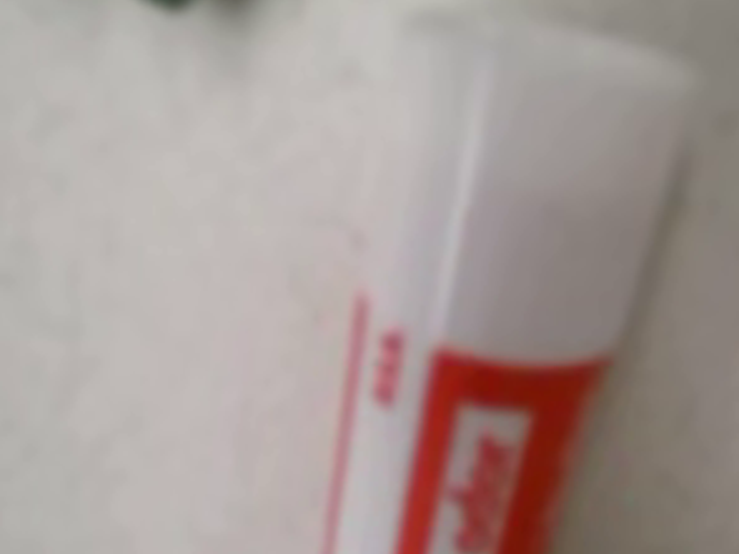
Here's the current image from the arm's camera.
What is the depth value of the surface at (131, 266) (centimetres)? 6.8 cm
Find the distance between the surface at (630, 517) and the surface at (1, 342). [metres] 0.055 m
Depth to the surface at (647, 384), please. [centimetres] 7.1 cm
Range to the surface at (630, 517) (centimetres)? 7.6 cm
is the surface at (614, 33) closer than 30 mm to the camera no
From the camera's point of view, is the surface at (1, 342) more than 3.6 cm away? yes
